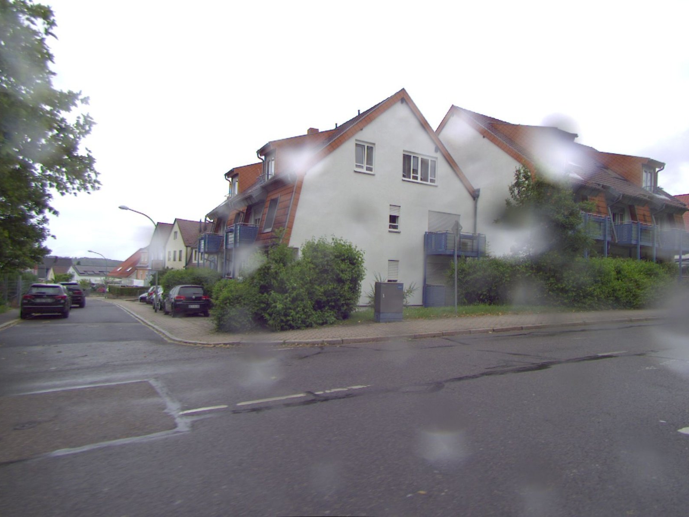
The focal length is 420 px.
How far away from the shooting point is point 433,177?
23.9 meters

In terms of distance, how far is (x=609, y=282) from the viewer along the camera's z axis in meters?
18.1

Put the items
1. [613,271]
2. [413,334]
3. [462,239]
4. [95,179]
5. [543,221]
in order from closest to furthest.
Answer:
[95,179] < [413,334] < [543,221] < [613,271] < [462,239]

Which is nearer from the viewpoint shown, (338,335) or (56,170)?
(338,335)

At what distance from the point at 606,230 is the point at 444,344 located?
726 inches

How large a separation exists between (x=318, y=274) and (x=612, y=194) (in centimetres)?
2023

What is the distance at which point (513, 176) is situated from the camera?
2311cm

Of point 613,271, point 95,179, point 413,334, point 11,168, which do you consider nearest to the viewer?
point 11,168

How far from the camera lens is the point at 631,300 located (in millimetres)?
18745

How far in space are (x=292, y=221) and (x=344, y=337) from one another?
35.0ft

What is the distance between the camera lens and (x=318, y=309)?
11930 mm

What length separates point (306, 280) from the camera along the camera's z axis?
12.1 m

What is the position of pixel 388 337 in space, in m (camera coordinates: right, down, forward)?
(1.00, 1.76, 9.90)

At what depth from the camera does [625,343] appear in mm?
9153

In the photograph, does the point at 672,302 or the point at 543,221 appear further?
the point at 672,302

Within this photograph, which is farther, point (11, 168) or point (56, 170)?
point (56, 170)

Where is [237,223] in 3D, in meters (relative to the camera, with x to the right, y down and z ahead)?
(-5.56, -1.74, 21.89)

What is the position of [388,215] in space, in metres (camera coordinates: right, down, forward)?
(2.35, -2.23, 23.18)

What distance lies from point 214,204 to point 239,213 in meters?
7.50

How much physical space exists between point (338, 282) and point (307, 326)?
6.08 feet

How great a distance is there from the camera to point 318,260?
12.6m

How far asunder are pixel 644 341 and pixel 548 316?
439 centimetres

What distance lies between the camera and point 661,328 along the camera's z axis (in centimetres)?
1151
